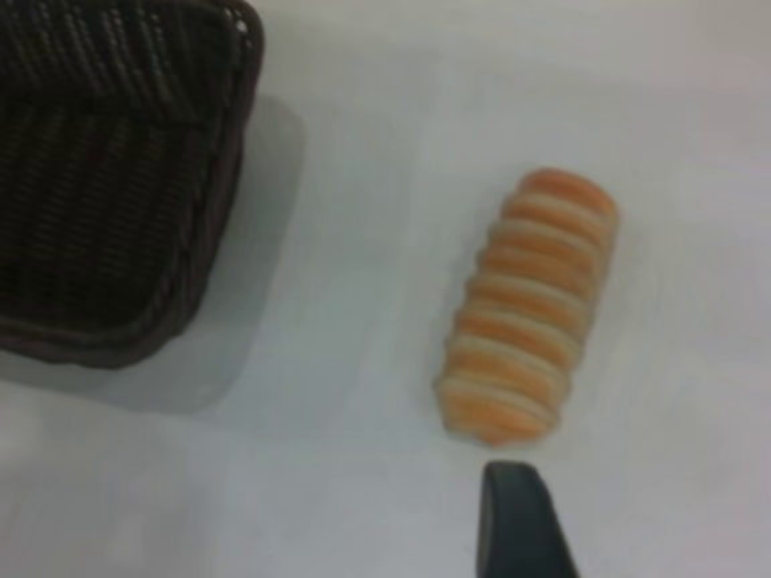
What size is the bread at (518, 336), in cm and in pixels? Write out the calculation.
True size ≈ 14.2 cm
Endpoints: (482, 440), (575, 175)
Size in the image = √((575 - 482)² + (440 - 175)²) = 281 px
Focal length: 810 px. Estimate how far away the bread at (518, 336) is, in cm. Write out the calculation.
Depth = focal length · true size / size in the image = 810 · 14.2 / 281 = 40.9 cm
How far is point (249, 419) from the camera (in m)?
0.44
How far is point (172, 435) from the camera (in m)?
0.44
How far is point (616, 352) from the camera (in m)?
0.42
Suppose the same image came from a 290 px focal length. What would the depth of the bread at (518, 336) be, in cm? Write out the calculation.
Depth = focal length · true size / size in the image = 290 · 14.2 / 281 = 14.7 cm
